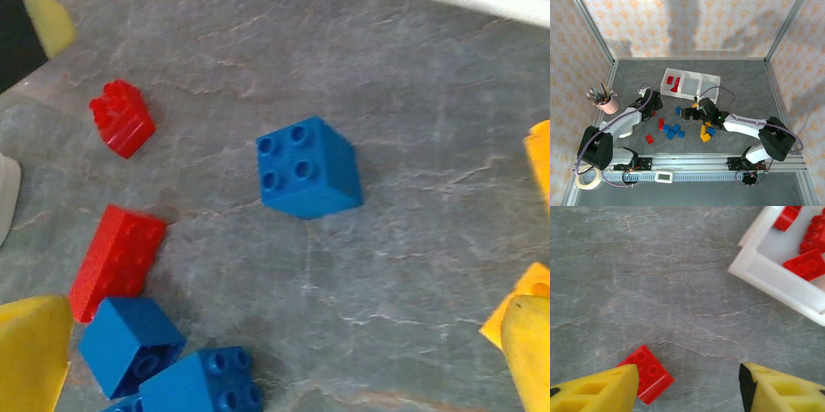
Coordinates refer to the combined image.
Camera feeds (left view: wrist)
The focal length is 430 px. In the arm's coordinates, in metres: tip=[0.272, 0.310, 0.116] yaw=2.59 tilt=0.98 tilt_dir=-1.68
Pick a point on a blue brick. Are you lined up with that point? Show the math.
Blue brick: pixel (307, 168)
Going straight down, the gripper lands at: (419, 323)
Offset right in the picture ≈ -0.027 m
Offset up in the picture ≈ 0.059 m
Picture right, in the arm's axes = (cos(yaw), sin(yaw)) = (cos(2.59), sin(2.59)) = (-0.852, 0.524)
Picture up, in the arm's axes = (-sin(yaw), cos(yaw)) = (-0.524, -0.852)
Move = offset right × picture right + offset up × picture up = -0.027 × (-0.852, 0.524) + 0.059 × (-0.524, -0.852) = (-0.008, -0.064) m
Target = tip + move = (0.272, 0.310) + (-0.008, -0.064) = (0.264, 0.246) m
Distance to move = √((-0.008)² + (-0.064)²) = 0.064 m
Lined up (within 0.02 m)? 0.064 ≥ 0.02, so no
